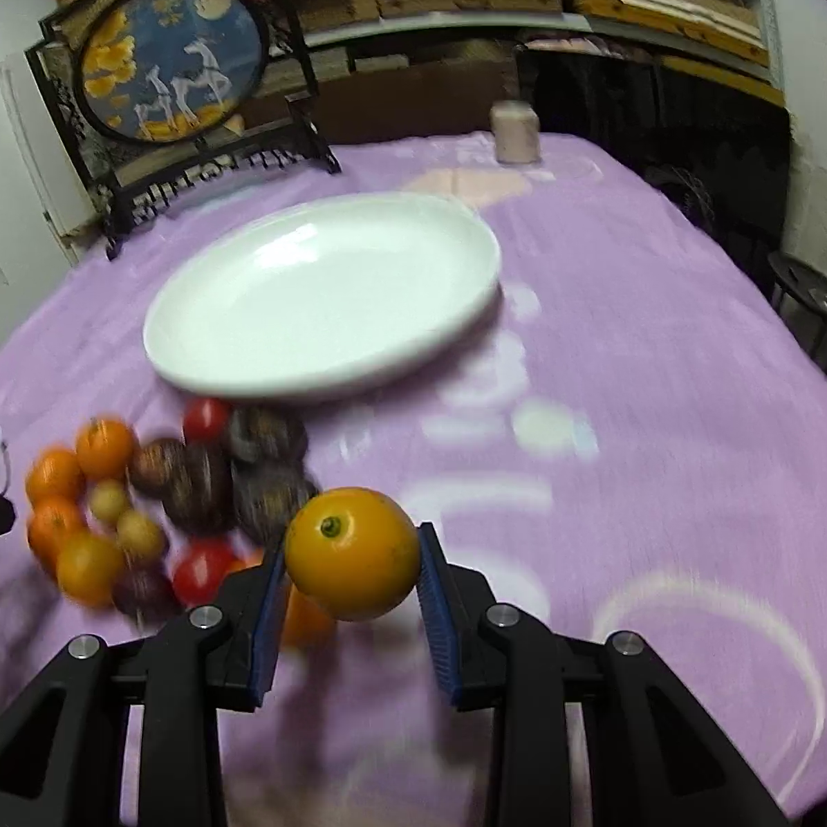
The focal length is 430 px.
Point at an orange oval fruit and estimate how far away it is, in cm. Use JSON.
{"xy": [352, 546], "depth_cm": 9.6}
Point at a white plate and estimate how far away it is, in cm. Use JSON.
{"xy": [326, 296], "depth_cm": 29.7}
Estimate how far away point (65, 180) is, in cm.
111.0
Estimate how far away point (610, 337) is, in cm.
21.7
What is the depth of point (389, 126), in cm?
103.2
